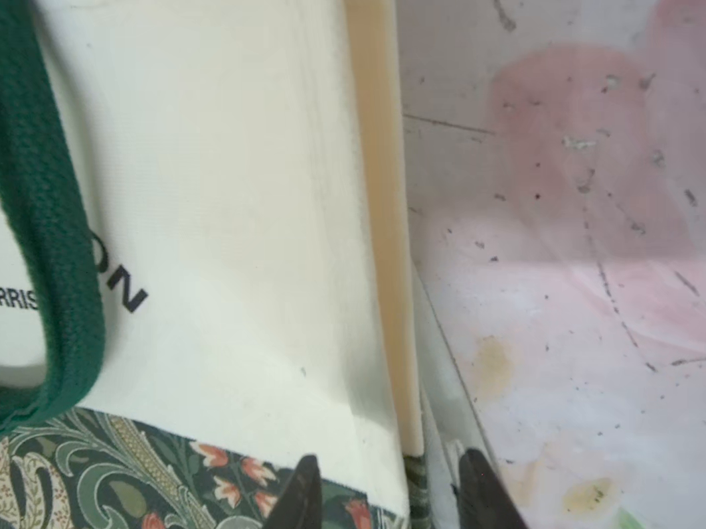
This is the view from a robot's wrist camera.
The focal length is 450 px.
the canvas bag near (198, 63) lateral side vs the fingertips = Left
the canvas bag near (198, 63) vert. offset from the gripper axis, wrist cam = 8 centimeters up
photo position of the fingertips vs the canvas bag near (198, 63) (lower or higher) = Lower
